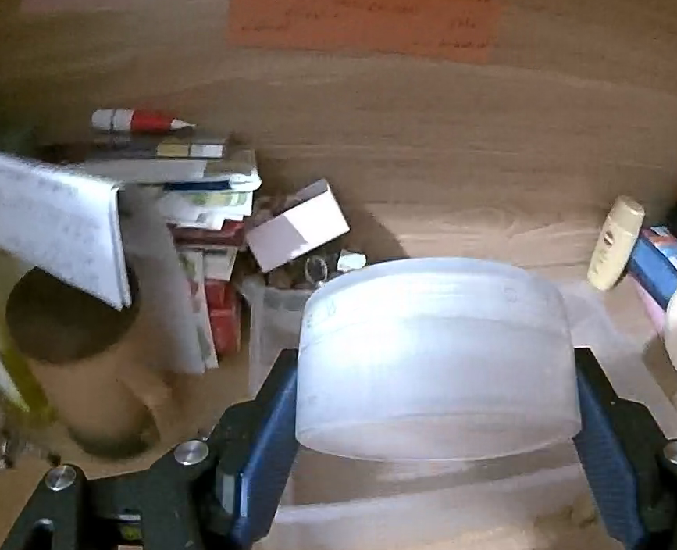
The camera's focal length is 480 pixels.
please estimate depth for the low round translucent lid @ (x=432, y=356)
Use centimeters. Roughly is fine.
Estimated at 9 centimeters.
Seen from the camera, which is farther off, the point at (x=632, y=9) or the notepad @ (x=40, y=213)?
That would be the point at (x=632, y=9).
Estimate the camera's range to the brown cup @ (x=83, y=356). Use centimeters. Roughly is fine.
Approximately 22 centimeters.
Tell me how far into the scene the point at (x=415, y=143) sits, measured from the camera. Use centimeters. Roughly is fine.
About 38 centimeters from the camera.
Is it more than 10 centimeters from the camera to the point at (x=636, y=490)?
No
